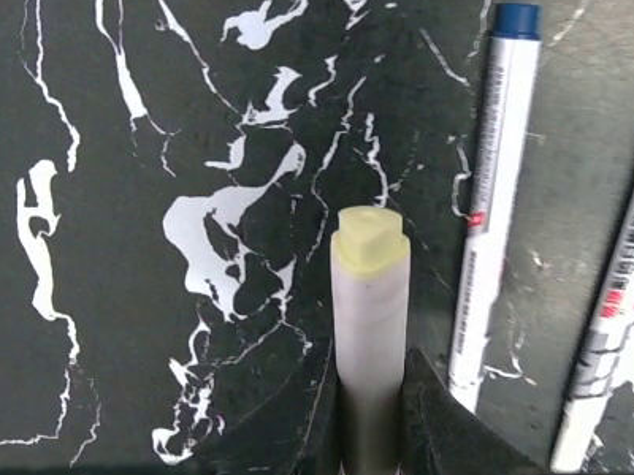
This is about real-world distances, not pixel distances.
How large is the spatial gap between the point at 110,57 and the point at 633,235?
143 mm

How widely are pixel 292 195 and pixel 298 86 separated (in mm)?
29

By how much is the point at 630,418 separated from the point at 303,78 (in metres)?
0.135

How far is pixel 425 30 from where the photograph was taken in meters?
0.152

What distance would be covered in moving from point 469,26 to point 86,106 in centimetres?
10.5

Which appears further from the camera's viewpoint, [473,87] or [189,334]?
[189,334]

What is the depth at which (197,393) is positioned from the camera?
203mm

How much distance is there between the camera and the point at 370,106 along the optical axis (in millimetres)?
161

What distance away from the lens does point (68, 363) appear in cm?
21.0

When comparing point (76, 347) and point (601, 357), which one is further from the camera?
point (76, 347)

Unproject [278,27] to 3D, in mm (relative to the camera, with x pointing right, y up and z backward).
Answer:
(-9, 52, -160)

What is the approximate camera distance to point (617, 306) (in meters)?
0.154

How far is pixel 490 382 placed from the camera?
0.179 m

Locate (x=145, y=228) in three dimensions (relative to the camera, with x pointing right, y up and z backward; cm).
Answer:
(-5.0, 0.2, -18.7)

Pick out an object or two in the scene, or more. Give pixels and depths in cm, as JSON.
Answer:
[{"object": "white barrel", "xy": [371, 350], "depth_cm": 11.3}]

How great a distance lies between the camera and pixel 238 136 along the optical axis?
172 mm

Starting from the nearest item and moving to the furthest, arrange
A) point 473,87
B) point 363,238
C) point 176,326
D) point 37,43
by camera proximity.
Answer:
point 363,238 → point 473,87 → point 37,43 → point 176,326

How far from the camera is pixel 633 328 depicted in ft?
0.538
